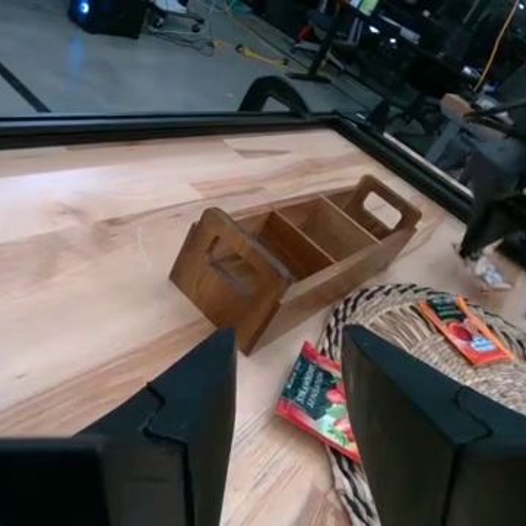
**How far are the tips of the gripper jaws from the brown wooden tray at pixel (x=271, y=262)?**
Approximately 162 millimeters

